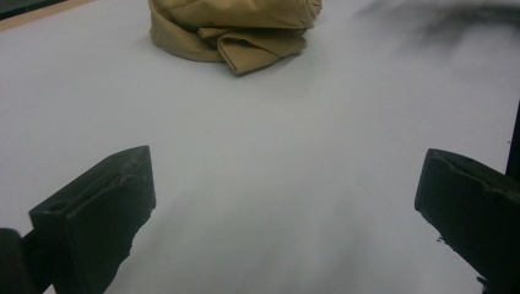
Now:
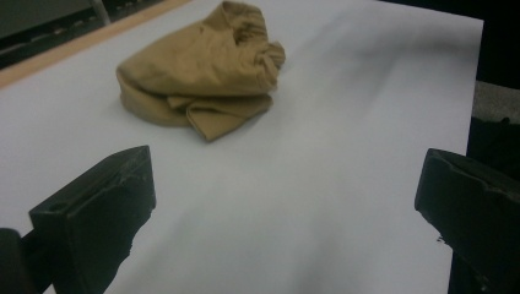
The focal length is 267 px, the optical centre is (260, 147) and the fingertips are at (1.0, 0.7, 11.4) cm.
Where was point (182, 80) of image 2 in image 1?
[216, 5]
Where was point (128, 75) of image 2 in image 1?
[160, 3]
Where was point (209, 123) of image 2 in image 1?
[240, 56]
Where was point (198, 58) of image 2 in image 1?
out of view
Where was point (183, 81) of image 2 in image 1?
[217, 6]
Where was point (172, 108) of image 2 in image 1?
[203, 39]
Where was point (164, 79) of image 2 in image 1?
[198, 4]
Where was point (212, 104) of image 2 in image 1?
[246, 36]
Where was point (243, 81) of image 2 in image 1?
[282, 7]
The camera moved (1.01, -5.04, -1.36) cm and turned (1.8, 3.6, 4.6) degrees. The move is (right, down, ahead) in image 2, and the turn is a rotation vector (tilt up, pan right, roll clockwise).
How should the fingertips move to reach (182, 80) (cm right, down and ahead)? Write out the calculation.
In image 1: (216, 5)
Lens distortion: small
Corrected for the turn = (216, 5) rotated by (-1.8, -3.6, -4.6) degrees = (188, 18)
Parallax in y = 18 - 80 = -62 px
Pixels from centre = 18 - 147 = -129 px
Depth = (focal length * move down - pixels from centre * move ahead) / parallax = (267 * (-5.04) - (-129) * (-1.36)) / (-62) = (-1345.68 - 175.44) / (-62) = -1521.12 / (-62) = 24.5 cm
Right of the camera = (x - centre x) * depth / focal length = (182 - 260) * 24.5 / 267 = -7.2 cm
Down from the camera = (y - centre y) * depth / focal length = (80 - 147) * 24.5 / 267 = -6.1 cm
Offset = (right, down, depth) - fingertips = (-7.2, -6.1, 24.5) - (1.0, 0.7, 11.4) = (-8.2, -6.8, 13.1) cm
Between the fingers? no
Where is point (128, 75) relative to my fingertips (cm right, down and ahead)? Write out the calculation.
In image 1: (160, 3)
Lens distortion: small
Corrected for the turn = (160, 3) rotated by (-1.8, -3.6, -4.6) degrees = (131, 19)
Parallax in y = 19 - 75 = -56 px
Pixels from centre = 19 - 147 = -128 px
Depth = (focal length * move down - pixels from centre * move ahead) / parallax = (267 * (-5.04) - (-128) * (-1.36)) / (-56) = (-1345.68 - 174.08) / (-56) = -1519.76 / (-56) = 27.1 cm
Right of the camera = (x - centre x) * depth / focal length = (128 - 260) * 27.1 / 267 = -13.4 cm
Down from the camera = (y - centre y) * depth / focal length = (75 - 147) * 27.1 / 267 = -7.3 cm
Offset = (right, down, depth) - fingertips = (-13.4, -7.3, 27.1) - (1.0, 0.7, 11.4) = (-14.4, -8.0, 15.7) cm
Between the fingers? no
